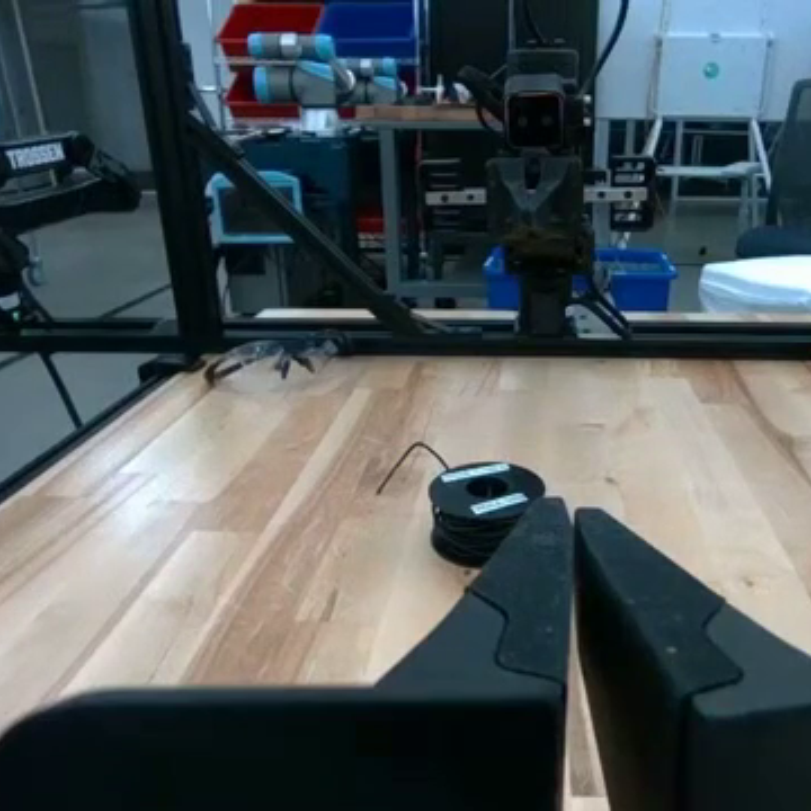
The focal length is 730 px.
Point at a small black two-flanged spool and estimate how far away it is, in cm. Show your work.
Pixel: (487, 492)
Endpoints: (434, 550), (507, 465)
Size in the image = √((507 − 434)² + (550 − 465)²) = 112 px
Physical size ≈ 6.5 cm
Depth = focal length × physical size ÷ size in the image = 730 × 6.5 ÷ 112 = 42.4 cm
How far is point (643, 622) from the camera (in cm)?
7.0
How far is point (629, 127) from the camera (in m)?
4.809
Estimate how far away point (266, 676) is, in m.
0.328
